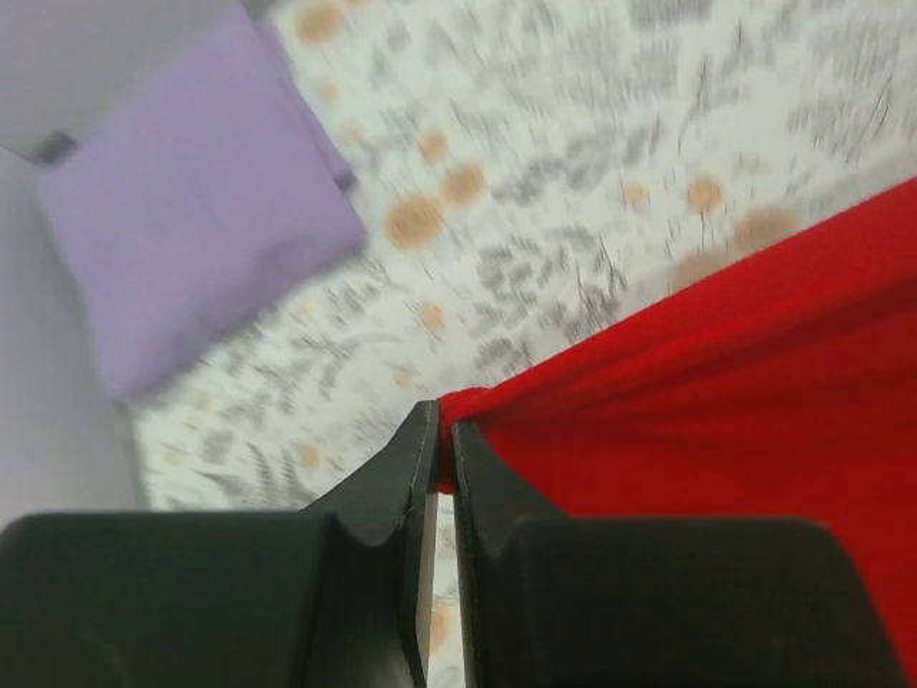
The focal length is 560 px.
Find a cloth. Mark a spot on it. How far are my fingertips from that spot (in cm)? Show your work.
Where the fingertips would meet: pixel (442, 417), depth ≈ 14.9 cm
Cloth: pixel (202, 201), depth ≈ 39.5 cm
Forward = object depth - fingertip depth = 39.5 - 14.9 = 24.6 cm
Right of the fingertips ≈ -17.2 cm
Down from the fingertips ≈ -12.2 cm
Straight-line distance = √(forward² + right² + down²) = √(24.6² + (-17.2)² + (-12.2)²) = 32.4 cm
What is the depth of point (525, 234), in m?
0.34
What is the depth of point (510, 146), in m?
0.36
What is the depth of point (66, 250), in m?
0.42
